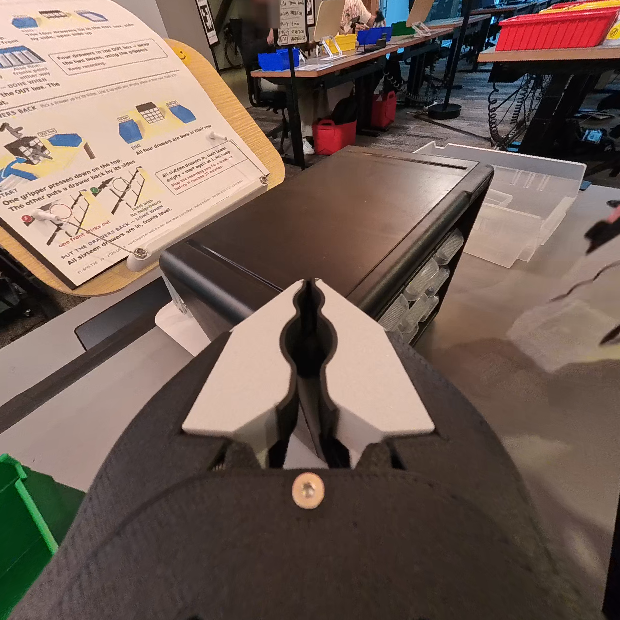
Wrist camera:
Prompt: Say the depth of the black cabinet at (335, 214). Answer in a sentence.
Response: That's 20.3 cm.

Prompt: I'd like the distance from the camera to the grey desk at (503, 386). Tell me briefly.
Response: Depth: 31.7 cm.

Prompt: Let me know the depth of the green bin at (20, 523). Tell me briefly.
Response: Somewhere near 24.6 cm.

Prompt: i need the depth for the tilted wooden board at (234, 110)
Tell me briefly.
Response: 38.2 cm.

Prompt: Who is nearer to the camera, pixel (6, 7) or pixel (430, 20)? Answer in a sentence.
Response: Pixel (6, 7) is closest.

Prompt: Can you tell how much farther the camera is from pixel (592, 14) than from the printed instruction sheet at (110, 134)? Tell me briefly.
Response: 74.5 cm.

Prompt: Need depth of pixel (553, 130) from the camera. Tell me briefly.
Response: About 206.1 cm.

Prompt: Given pixel (349, 72) and pixel (54, 400), return the one closer to the camera. Answer in a sentence.
Response: Pixel (54, 400) is nearer the lens.

